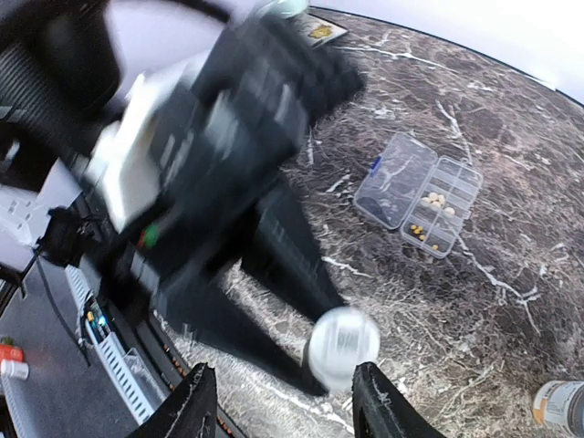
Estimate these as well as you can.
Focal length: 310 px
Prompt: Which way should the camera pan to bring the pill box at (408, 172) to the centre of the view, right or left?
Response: right

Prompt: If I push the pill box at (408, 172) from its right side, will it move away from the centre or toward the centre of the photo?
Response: toward the centre

